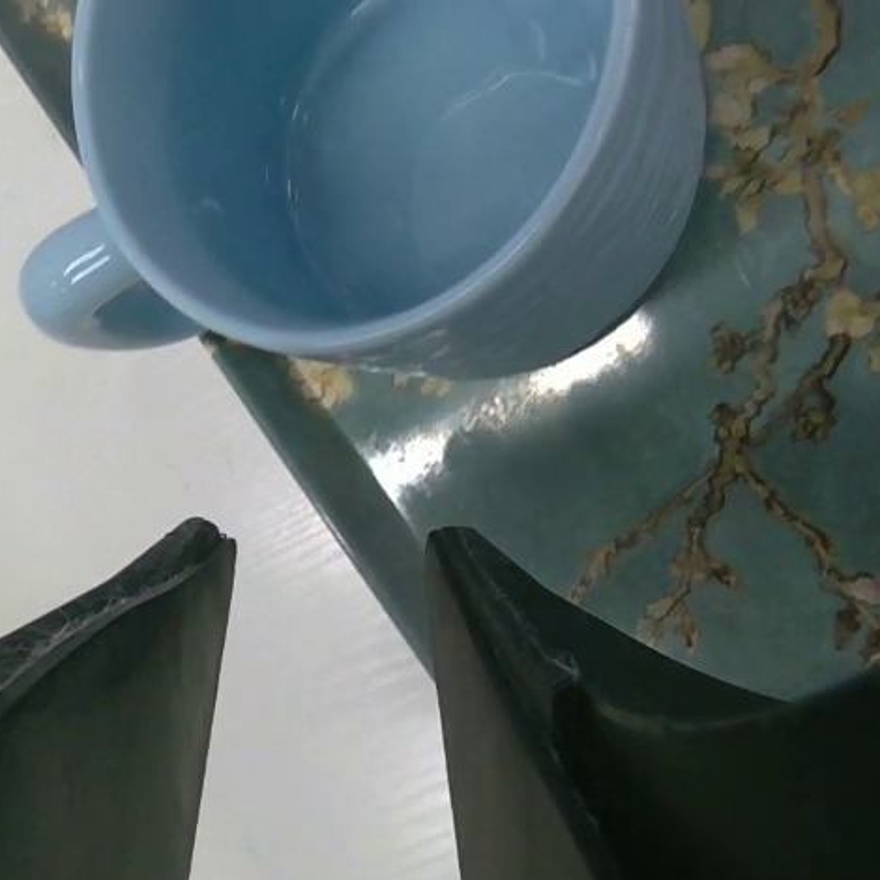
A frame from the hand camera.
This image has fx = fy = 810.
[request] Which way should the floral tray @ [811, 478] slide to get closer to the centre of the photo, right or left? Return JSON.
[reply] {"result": "left"}
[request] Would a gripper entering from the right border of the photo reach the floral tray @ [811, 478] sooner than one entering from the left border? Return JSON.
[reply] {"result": "yes"}
